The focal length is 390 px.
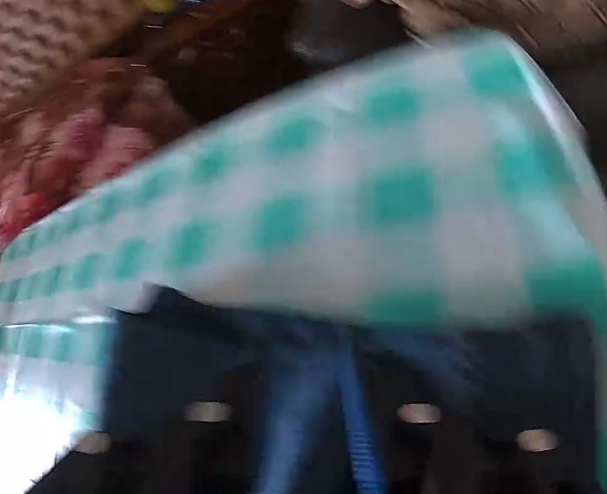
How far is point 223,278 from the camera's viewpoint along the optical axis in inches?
13.72

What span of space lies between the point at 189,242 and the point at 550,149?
349 mm

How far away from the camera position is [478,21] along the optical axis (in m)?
0.451

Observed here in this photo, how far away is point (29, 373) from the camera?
0.466m

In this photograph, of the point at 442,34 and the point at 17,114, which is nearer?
the point at 442,34

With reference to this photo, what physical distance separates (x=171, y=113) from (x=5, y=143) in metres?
1.061

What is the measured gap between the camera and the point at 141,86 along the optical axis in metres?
1.128

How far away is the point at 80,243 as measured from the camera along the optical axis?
54.7 centimetres

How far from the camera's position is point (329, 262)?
301 mm

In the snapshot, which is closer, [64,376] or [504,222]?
[504,222]

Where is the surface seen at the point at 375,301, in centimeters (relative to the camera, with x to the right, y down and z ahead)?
(5.0, 3.8, 26.6)

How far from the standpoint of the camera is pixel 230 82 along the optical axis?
3.386 feet

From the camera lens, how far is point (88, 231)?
546 millimetres

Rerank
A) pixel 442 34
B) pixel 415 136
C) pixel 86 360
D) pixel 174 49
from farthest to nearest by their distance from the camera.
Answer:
pixel 174 49, pixel 442 34, pixel 86 360, pixel 415 136

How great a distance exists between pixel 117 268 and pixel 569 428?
482mm

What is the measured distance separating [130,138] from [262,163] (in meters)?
0.756

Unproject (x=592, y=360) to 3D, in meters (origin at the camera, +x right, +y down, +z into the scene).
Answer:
(0.160, 0.063, 0.165)
